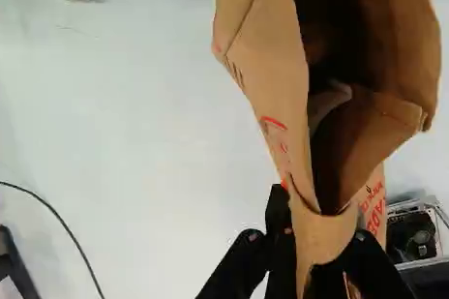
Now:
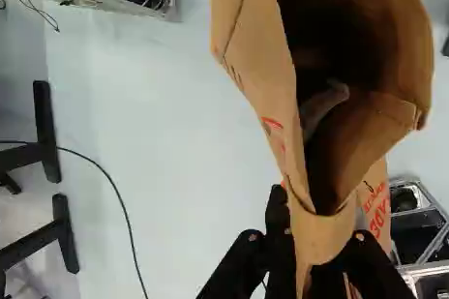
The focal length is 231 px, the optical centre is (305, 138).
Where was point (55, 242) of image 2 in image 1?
[7, 278]
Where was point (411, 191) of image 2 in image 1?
[427, 215]
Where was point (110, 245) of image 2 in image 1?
[69, 278]
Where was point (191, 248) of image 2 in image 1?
[161, 280]
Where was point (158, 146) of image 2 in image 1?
[101, 168]
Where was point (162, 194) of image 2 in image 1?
[116, 223]
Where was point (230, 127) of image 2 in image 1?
[191, 141]
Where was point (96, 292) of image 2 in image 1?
out of view
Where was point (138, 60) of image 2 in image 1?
[56, 57]
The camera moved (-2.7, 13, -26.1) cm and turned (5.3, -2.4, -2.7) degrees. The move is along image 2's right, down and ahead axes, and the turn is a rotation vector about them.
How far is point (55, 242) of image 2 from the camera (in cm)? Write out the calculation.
Same point in image 1: (7, 278)
Lens distortion: too large to triangulate
Depth by eye: about 148.7 cm
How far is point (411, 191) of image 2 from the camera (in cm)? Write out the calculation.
Same point in image 1: (427, 215)
Lens distortion: small
With the camera's turn undone = (427, 215) rotated by (-5.3, 2.4, 2.7) degrees = (440, 248)
Shift in y = 248 - 191 = 57 px
Pixels from centre = 248 - 138 = 110 px
Depth = (focal length * move down - pixels from centre * move ahead) / shift = (231 * 13 - 110 * (-26.1)) / 57 = (3003 - (-2871)) / 57 = 5874 / 57 = 103.1 cm
